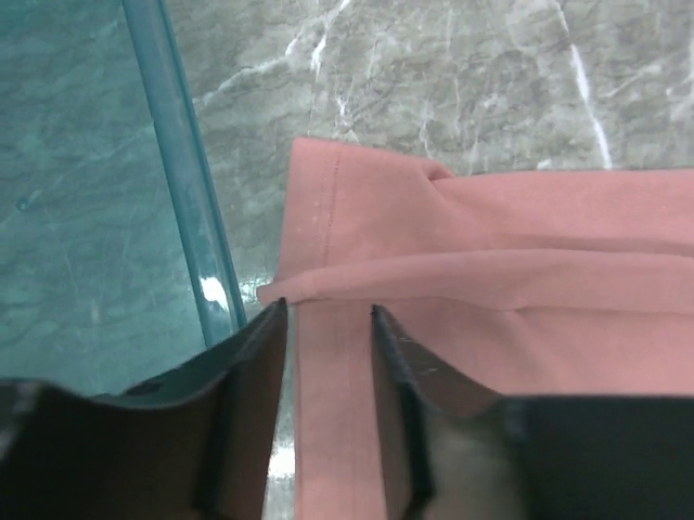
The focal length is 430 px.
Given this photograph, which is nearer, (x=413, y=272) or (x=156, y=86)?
(x=156, y=86)

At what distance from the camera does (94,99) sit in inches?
9.34

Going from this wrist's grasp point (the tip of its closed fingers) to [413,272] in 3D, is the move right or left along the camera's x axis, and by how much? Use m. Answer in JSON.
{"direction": "right", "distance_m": 0.037}

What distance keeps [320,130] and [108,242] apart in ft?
0.429

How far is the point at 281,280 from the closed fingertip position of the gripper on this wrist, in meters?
0.075

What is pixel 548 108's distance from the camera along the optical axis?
0.227m

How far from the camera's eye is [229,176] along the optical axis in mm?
232

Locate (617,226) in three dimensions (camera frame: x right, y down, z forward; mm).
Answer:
(140, -18, 216)

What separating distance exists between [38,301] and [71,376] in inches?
1.77

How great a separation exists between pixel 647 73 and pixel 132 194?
0.287 m

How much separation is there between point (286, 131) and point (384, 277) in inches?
4.00

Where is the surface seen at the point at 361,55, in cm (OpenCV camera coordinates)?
(0.9, -11.5, 23.4)

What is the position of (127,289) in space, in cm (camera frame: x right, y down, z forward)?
(-11.8, 1.5, 22.8)

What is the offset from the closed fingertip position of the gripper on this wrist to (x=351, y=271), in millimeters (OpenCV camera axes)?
(9, -14, 41)

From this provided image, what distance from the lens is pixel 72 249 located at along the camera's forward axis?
23.1 centimetres

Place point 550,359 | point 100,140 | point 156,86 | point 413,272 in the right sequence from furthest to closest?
point 100,140 → point 550,359 → point 413,272 → point 156,86

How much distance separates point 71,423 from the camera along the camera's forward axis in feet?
0.128

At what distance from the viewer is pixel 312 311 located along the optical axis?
22.3 centimetres

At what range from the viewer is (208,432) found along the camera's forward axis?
0.219 feet

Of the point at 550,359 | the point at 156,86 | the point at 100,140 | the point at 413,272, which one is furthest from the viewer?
the point at 100,140

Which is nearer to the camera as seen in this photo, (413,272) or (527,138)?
(413,272)

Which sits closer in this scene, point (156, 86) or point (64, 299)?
point (156, 86)

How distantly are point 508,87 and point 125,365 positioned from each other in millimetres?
255

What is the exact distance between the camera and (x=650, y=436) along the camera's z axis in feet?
0.103

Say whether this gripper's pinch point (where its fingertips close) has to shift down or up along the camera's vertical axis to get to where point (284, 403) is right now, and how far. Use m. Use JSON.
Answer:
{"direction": "down", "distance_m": 0.055}

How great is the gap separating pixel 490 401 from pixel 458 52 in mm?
217

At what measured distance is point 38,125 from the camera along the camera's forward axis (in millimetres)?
238
